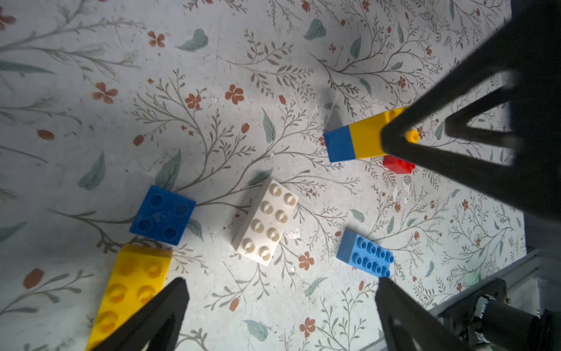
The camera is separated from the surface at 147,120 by 150 millimeters.
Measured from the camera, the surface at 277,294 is 191 millimeters away.
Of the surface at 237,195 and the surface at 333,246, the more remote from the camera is the surface at 333,246.
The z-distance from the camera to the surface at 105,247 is 138 millimeters.
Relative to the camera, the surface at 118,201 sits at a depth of 141 millimeters.
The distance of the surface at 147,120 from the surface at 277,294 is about 183 millimeters.
